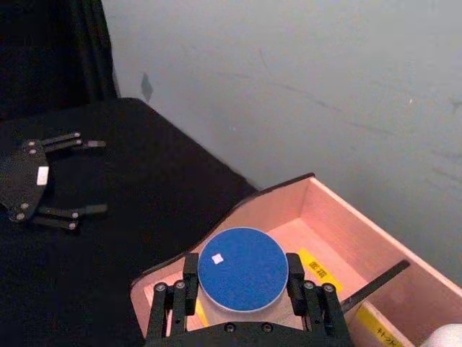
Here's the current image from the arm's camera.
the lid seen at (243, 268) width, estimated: 46 millimetres
